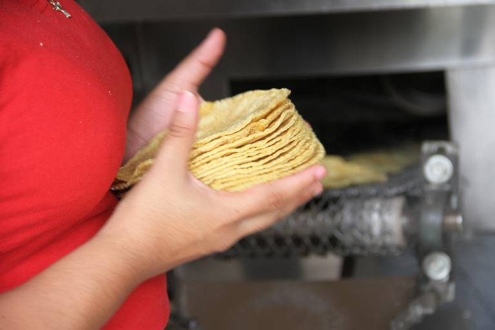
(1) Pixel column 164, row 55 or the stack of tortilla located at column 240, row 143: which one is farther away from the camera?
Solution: pixel column 164, row 55
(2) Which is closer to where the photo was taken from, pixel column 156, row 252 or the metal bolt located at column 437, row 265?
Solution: pixel column 156, row 252
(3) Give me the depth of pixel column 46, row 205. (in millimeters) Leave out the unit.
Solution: 587
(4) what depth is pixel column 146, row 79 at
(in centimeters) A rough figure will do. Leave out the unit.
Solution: 117
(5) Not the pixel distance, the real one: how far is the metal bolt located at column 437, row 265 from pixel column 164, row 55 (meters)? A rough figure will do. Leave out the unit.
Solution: 0.42
